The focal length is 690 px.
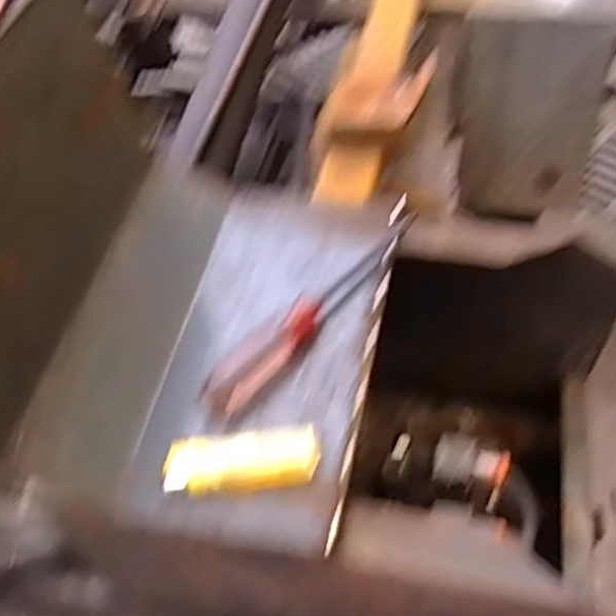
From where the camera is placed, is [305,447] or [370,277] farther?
[370,277]

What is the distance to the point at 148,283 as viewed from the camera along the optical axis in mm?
436

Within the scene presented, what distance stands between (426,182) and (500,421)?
79.3 cm

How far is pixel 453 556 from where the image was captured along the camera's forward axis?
33.3cm

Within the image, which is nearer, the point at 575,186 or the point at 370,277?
the point at 370,277

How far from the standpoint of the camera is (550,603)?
32.0 centimetres

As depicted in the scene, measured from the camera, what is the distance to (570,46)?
137.8 cm

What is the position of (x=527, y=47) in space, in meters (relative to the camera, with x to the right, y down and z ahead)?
(0.432, -0.512, 1.396)

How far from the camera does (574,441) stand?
0.559 m

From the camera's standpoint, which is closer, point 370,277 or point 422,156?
point 370,277

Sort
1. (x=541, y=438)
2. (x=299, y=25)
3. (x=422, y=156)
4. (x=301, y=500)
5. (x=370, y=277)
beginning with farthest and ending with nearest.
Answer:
1. (x=299, y=25)
2. (x=422, y=156)
3. (x=541, y=438)
4. (x=370, y=277)
5. (x=301, y=500)

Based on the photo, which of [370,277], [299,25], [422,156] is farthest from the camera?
[299,25]

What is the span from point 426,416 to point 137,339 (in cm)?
36.9

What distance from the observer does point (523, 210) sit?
1510 millimetres

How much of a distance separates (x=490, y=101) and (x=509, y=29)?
0.145 meters

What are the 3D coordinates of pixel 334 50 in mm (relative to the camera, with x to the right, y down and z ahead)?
(57, -545, 1502)

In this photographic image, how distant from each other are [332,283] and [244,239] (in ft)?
0.235

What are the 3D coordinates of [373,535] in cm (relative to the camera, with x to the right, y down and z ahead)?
(3.3, 11.5, 34.1)

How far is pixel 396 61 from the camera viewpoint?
43.78 inches

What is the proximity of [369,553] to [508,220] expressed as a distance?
1302 millimetres

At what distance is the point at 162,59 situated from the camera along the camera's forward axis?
155.9cm

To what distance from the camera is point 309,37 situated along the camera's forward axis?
60.38 inches
